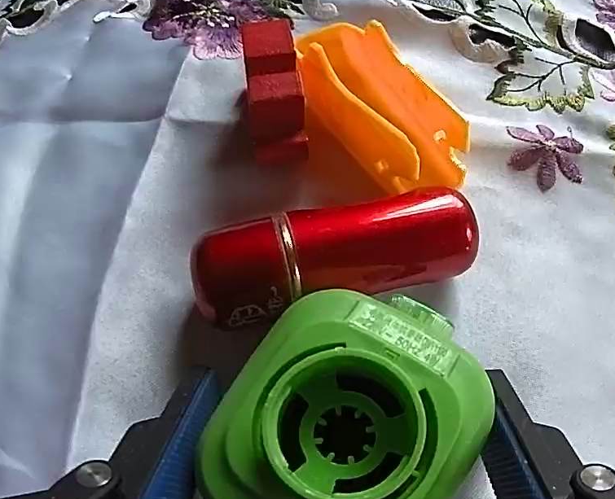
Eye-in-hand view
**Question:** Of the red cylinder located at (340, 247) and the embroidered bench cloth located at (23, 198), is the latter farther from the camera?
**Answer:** yes

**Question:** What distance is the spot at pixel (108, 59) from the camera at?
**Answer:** around 17.7 cm

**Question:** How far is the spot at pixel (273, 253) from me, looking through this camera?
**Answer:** around 11.2 cm

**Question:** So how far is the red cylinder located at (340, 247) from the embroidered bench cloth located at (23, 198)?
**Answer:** around 11.0 cm

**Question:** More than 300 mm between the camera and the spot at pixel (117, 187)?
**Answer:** no

